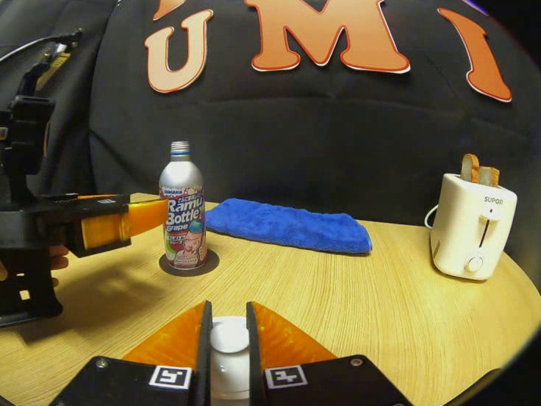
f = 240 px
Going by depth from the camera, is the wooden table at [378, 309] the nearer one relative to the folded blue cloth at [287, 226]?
Yes
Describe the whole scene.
A light wood-grain table stands in front of a black fabric backdrop with large orange letters on it. On the table are a grape Ramu Bottle drink on a dark round coaster, a folded blue towel and a white toaster with bread in it. Orange and black gripper fingers show at the bottom, with a white object between them, and another similar gripper reaches in from the left.
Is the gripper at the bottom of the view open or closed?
It looks partly open, with a white object visible between its fingers.
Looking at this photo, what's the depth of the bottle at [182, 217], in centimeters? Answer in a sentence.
The estimated depth of the bottle at [182, 217] from the camera is 26.6 cm.
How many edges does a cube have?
A cube has twelve edges.
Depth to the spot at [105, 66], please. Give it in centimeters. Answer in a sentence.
The depth of the spot at [105, 66] is 63.9 cm.
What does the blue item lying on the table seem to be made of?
It seems to be made of soft, fuzzy towel fabric.
